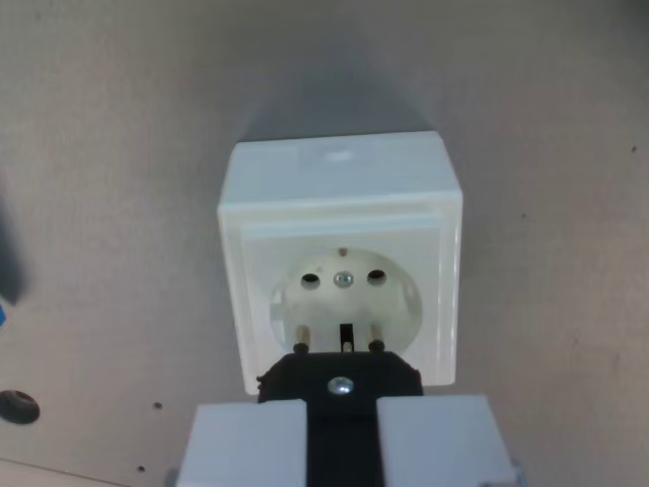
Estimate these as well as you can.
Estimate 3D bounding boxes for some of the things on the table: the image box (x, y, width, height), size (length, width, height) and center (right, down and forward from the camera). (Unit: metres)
- white power socket: [218, 132, 244, 262]; [0.060, 0.058, 0.051]; [0.005, 0.003, 0.181] m

